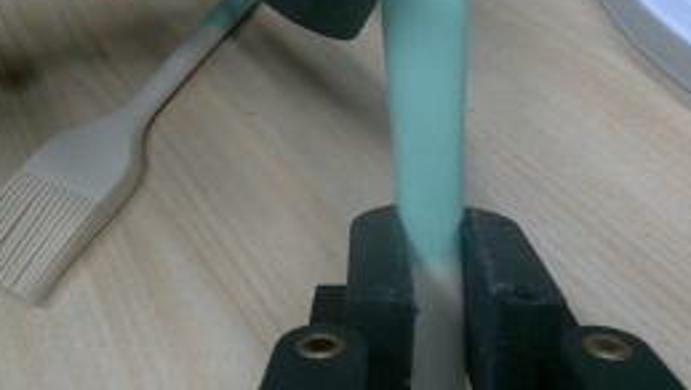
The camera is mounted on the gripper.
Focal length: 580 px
I want to know how far the beige silicone brush located at column 60, row 201 is from the camera. Roughly is fine. Answer in a sentence.
Answer:
The range from the camera to the beige silicone brush located at column 60, row 201 is 16 cm.
The spot at pixel column 428, row 30 — depth? Roughly is fine. Answer in a sentence.
Answer:
Seen from the camera, the spot at pixel column 428, row 30 lies at a depth of 9 cm.
Estimate the true distance between the spot at pixel column 246, row 380 and the spot at pixel column 284, row 110. Roughly is fine. Answer in a sentence.
Answer:
As the crow flies, the spot at pixel column 246, row 380 to the spot at pixel column 284, row 110 is 8 cm.
Looking at this photo, what's the depth of the spot at pixel column 337, row 113? Roughly is fine. Answer in a sentence.
Answer:
The camera is separated from the spot at pixel column 337, row 113 by 17 cm.
